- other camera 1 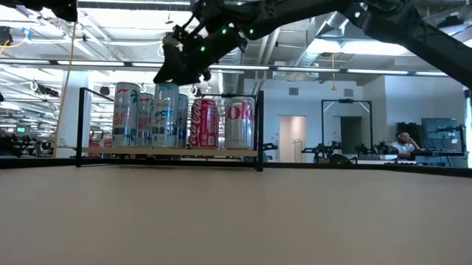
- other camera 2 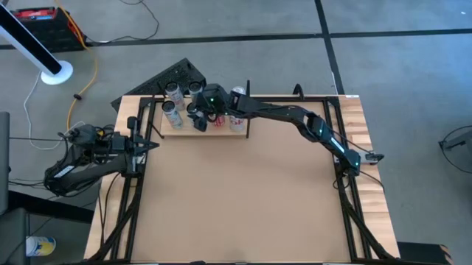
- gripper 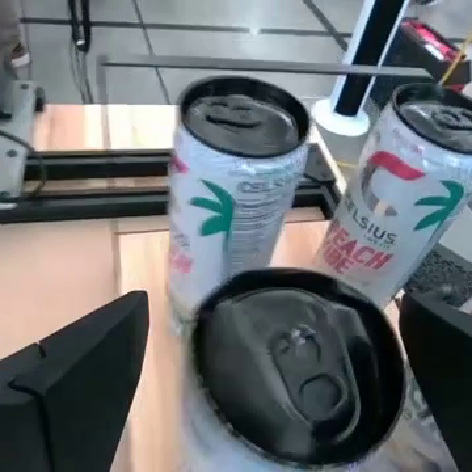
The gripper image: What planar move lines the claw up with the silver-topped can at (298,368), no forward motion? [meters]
Approximately 0.003 m to the right and 0.005 m down.

